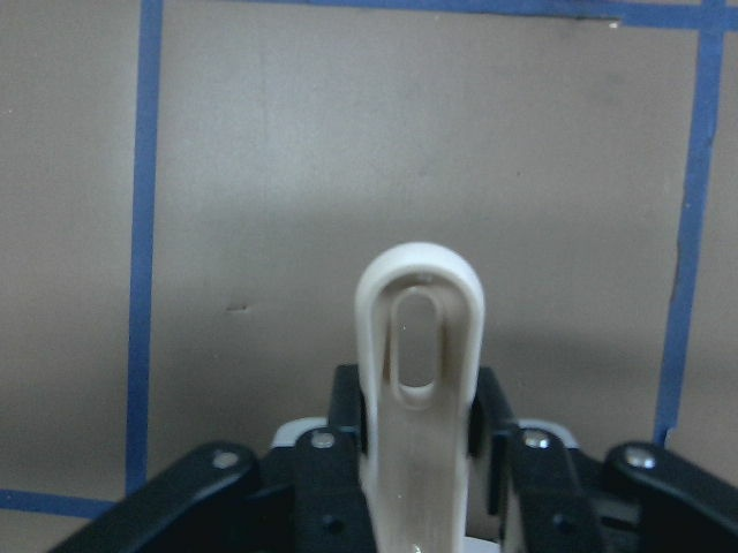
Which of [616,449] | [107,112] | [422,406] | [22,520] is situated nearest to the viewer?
[616,449]

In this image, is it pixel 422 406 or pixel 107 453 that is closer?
pixel 422 406

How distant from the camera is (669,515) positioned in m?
0.098

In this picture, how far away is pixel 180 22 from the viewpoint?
0.247 m

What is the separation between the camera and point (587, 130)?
0.233 meters

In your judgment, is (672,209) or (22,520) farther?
(22,520)

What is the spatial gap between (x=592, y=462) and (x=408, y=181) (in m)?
0.156

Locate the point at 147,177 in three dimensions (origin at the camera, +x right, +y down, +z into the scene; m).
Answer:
(-0.107, -0.046, 0.251)

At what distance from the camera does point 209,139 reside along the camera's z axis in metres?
0.245

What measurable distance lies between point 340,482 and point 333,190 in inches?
6.55

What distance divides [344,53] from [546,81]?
91 mm

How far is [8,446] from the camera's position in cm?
25.9

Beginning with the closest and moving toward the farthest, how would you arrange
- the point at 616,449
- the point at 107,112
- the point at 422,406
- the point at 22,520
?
the point at 616,449
the point at 422,406
the point at 107,112
the point at 22,520

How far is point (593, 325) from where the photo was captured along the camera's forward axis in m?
0.236

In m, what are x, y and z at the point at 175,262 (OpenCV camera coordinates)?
(-0.093, -0.006, 0.251)

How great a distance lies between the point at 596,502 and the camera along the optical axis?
0.105 meters

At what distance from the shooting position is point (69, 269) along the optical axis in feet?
0.832

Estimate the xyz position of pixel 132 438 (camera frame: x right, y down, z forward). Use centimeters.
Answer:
(-12.0, 8.1, 26.5)

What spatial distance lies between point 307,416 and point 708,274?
0.632ft

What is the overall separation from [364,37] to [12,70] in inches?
6.63

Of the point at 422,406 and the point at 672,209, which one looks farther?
the point at 672,209

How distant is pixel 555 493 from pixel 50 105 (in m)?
0.270

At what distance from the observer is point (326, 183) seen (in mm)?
243
